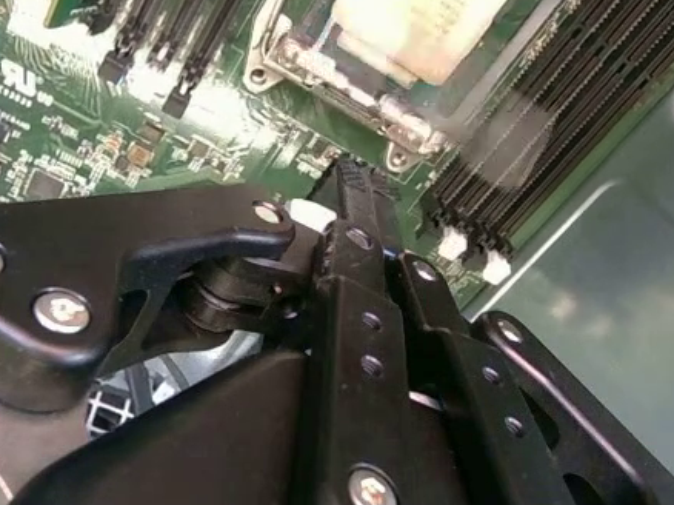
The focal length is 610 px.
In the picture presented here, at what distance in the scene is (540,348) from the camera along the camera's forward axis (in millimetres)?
122

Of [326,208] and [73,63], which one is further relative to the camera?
[73,63]

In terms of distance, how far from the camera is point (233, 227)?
0.104 meters

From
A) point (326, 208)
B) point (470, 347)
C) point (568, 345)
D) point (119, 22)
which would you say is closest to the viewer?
point (470, 347)

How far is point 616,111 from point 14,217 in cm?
19.1

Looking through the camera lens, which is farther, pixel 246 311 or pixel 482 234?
pixel 482 234

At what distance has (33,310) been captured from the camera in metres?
0.066

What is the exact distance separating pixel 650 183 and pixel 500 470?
155mm

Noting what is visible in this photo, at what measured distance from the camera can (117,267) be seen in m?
0.080

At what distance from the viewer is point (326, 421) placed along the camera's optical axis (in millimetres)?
70

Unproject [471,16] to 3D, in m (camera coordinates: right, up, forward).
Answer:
(0.039, 0.070, 0.179)

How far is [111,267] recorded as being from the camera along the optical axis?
0.260 ft

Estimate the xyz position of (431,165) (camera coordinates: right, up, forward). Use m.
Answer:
(0.033, 0.030, 0.214)

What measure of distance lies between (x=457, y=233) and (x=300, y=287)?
0.361 feet

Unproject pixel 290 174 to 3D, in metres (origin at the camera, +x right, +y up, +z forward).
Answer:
(-0.017, 0.027, 0.212)

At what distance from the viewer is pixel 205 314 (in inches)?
4.21

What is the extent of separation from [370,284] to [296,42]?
0.331 feet

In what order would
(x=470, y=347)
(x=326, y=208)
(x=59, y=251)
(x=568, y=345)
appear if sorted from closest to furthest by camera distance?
1. (x=59, y=251)
2. (x=470, y=347)
3. (x=326, y=208)
4. (x=568, y=345)

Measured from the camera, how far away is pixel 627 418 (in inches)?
6.73

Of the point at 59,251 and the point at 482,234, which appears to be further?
the point at 482,234

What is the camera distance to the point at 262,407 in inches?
2.99

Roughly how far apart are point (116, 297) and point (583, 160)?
18.5 centimetres
